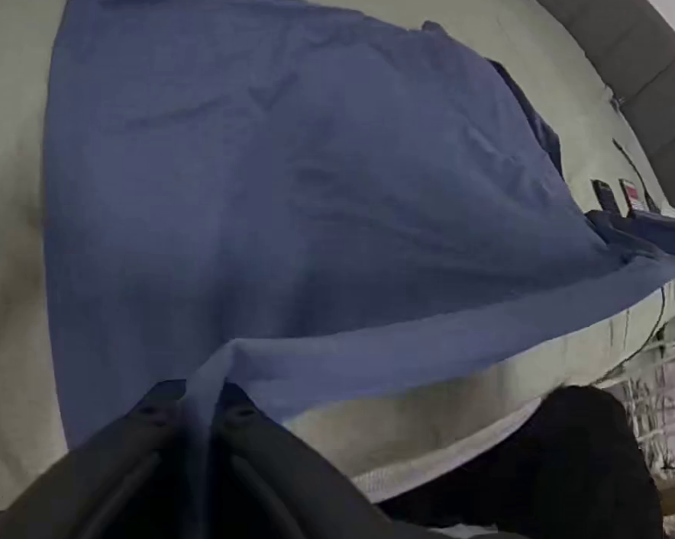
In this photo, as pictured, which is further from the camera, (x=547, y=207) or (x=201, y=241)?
(x=547, y=207)

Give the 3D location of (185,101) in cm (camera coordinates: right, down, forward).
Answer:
(-11.0, -12.8, 29.4)

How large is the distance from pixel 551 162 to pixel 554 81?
1.320ft

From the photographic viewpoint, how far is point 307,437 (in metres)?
0.265

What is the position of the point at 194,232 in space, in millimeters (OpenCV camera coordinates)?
(-90, -23, 263)

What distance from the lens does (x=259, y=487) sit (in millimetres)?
75

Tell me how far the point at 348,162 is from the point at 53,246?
0.782 ft

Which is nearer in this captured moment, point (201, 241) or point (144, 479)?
point (144, 479)

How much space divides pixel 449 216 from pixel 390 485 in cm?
23.2

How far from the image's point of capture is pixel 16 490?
162 mm

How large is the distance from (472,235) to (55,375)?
1.155 feet

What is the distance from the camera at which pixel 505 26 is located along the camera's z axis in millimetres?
835

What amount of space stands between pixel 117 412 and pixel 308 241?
0.171m

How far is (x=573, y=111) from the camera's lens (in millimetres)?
808

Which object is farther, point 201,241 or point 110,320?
point 201,241

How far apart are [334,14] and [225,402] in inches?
18.53

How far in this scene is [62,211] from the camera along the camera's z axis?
8.74 inches

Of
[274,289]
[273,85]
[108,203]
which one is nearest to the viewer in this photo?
[108,203]

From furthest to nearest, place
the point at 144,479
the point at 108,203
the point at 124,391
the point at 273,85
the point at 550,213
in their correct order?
the point at 550,213 > the point at 273,85 > the point at 108,203 > the point at 124,391 > the point at 144,479

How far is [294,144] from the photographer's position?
0.332 m

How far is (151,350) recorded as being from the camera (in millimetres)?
224

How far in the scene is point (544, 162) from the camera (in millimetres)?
545

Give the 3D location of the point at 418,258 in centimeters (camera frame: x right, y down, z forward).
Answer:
(6.6, -0.8, 35.7)
